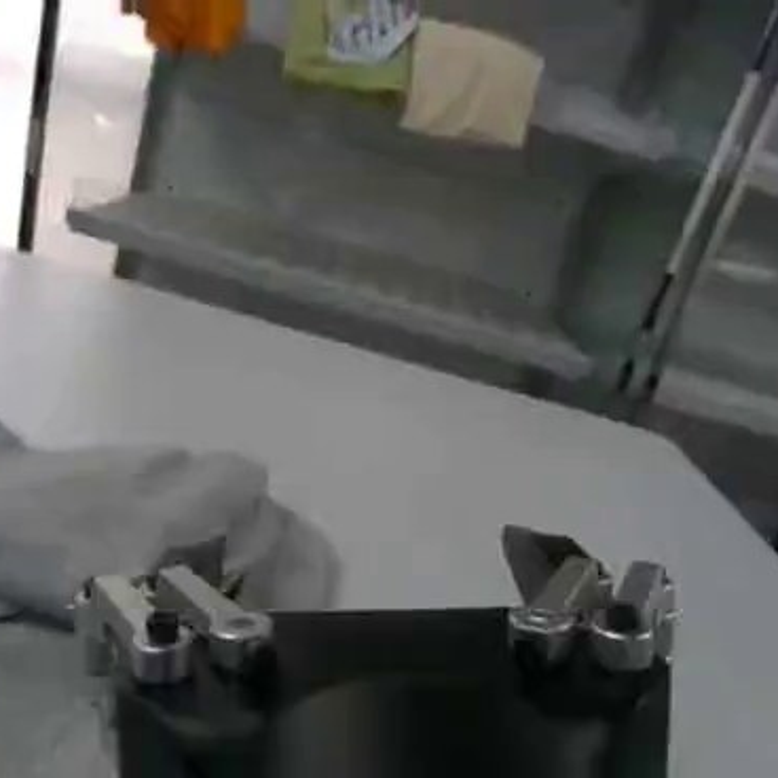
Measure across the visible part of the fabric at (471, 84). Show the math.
True size ≈ 18.4 cm
Endpoints: (412, 73), (533, 97)
Apparent size = sqrt((533 - 412)^2 + (97 - 73)^2) = 123 px
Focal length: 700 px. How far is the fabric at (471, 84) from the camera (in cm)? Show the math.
Depth = focal length * true size / apparent size = 700 * 18.4 / 123 = 104.7 cm
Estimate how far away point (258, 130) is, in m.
1.443
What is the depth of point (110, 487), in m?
0.290
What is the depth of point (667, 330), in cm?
103.8
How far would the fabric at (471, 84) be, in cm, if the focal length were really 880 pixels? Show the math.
Depth = focal length * true size / apparent size = 880 * 18.4 / 123 = 131.6 cm
